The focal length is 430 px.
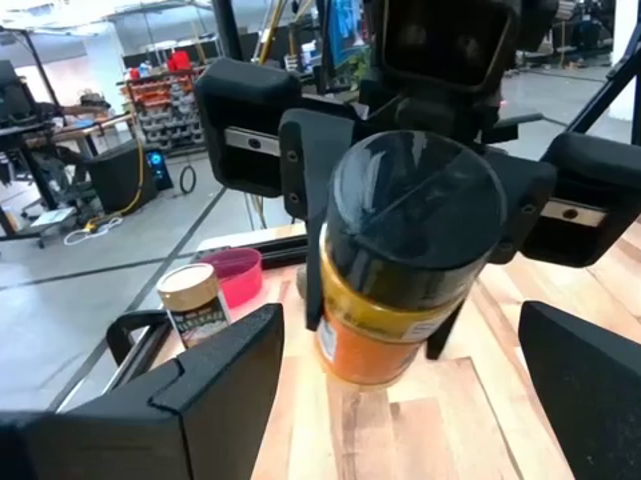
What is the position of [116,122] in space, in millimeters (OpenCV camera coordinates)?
(-1988, -1162, 4458)

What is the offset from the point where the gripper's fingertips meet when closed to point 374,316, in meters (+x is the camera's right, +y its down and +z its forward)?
(-0.006, 0.000, 0.007)

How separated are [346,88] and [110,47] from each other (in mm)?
4484

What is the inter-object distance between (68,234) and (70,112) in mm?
1181

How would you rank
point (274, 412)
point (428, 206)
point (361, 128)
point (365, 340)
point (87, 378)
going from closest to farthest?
point (428, 206) → point (365, 340) → point (361, 128) → point (274, 412) → point (87, 378)

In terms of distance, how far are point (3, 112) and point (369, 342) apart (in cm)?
434.0

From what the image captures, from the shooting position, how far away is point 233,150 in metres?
0.205

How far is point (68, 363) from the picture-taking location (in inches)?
83.85

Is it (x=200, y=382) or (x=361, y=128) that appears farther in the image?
(x=361, y=128)

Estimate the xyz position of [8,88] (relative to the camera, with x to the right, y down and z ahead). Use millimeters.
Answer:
(-2409, -1177, 3597)

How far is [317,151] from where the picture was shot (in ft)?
0.534

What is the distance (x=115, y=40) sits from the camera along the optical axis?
4.625 meters

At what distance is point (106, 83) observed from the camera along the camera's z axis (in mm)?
4685

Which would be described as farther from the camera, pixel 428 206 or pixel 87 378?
pixel 87 378

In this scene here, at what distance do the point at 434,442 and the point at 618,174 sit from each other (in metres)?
0.266

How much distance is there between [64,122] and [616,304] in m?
4.622

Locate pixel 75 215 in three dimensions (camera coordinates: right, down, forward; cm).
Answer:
(-212.7, -21.5, 398.4)

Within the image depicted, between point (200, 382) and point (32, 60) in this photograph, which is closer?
point (200, 382)

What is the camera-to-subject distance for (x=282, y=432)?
0.387 metres

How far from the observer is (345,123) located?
16.4 cm

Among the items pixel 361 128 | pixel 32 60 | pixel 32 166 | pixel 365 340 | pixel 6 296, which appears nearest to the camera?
pixel 365 340

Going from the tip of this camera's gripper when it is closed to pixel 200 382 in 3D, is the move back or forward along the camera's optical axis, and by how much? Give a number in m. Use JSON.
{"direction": "back", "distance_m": 0.039}

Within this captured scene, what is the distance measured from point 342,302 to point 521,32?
0.375ft

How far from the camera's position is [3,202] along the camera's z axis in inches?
157.38

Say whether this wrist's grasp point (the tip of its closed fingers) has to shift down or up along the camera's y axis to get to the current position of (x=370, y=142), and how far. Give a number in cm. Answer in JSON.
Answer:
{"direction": "up", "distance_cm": 4.5}

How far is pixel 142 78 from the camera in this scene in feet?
15.682

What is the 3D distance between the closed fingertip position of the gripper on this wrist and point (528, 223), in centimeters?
8.7
